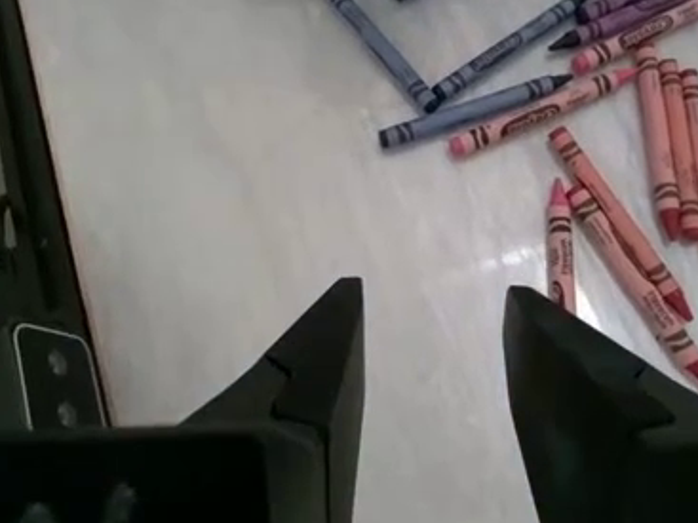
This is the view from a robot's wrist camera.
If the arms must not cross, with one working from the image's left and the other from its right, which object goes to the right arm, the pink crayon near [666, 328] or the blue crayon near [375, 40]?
the pink crayon
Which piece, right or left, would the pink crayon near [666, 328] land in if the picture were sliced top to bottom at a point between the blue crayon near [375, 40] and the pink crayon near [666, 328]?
right
